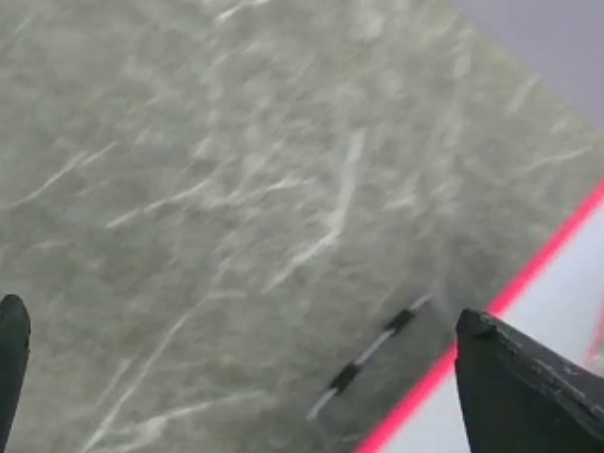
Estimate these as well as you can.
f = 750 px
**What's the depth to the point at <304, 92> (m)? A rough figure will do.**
0.58

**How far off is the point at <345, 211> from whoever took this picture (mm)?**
583

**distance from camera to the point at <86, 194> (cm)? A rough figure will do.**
47

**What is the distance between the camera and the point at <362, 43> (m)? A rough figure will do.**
0.62

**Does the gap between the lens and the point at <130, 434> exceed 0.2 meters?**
yes

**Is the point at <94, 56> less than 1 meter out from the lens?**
yes

